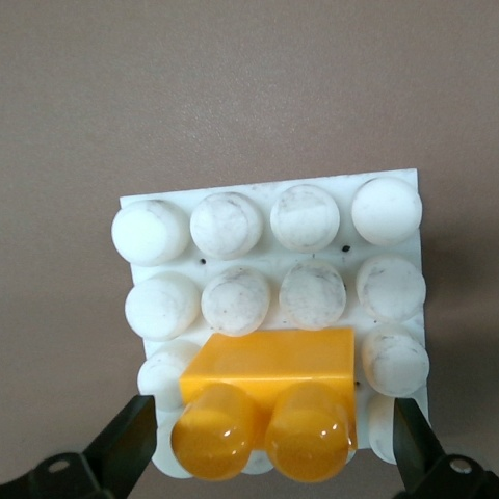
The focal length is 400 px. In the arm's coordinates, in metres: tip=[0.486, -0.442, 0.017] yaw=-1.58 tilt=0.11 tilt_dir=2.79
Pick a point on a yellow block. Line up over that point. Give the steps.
Yellow block: pixel (269, 390)
Going straight down, the gripper lands at: (276, 406)
Gap right in the picture ≈ 0.000 m
Gap up in the picture ≈ 0.018 m
Picture right, in the arm's axes = (cos(yaw), sin(yaw)) = (cos(-1.58), sin(-1.58)) = (-0.009, -1.000)
Picture up, in the arm's axes = (-sin(yaw), cos(yaw)) = (1.000, -0.009)
Move = gap right · picture right + gap up · picture up = 0.000 · (-0.009, -1.000) + 0.018 · (1.000, -0.009) = (0.018, 0.000) m
Goal = tip + move = (0.486, -0.442) + (0.018, 0.000) = (0.504, -0.442) m
Distance to move = √(0.018² + 0.000²) = 0.018 m
Lined up before the move (within 0.02 m)? 0.018 < 0.02, so yes
